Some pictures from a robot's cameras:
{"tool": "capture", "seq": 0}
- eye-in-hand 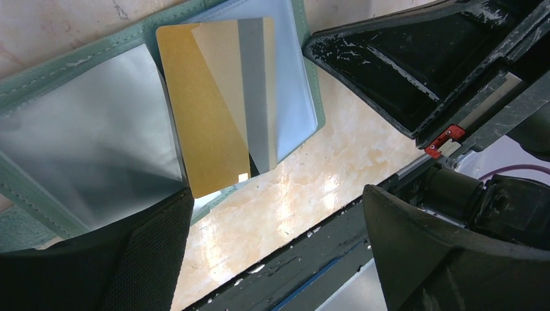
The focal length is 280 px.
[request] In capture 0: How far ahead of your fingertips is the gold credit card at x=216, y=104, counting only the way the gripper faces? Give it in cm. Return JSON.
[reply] {"answer_cm": 2.4}
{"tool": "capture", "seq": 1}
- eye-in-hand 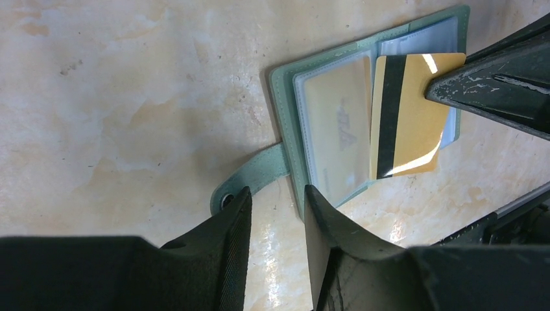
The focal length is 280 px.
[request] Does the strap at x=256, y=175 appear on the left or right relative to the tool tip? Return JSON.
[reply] {"answer": "left"}
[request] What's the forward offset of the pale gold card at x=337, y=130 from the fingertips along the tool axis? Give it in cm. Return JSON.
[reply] {"answer_cm": 4.2}
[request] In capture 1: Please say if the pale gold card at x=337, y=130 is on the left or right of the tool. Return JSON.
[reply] {"answer": "right"}
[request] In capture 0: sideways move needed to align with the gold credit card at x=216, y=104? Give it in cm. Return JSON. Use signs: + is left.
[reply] {"left_cm": 3.0}
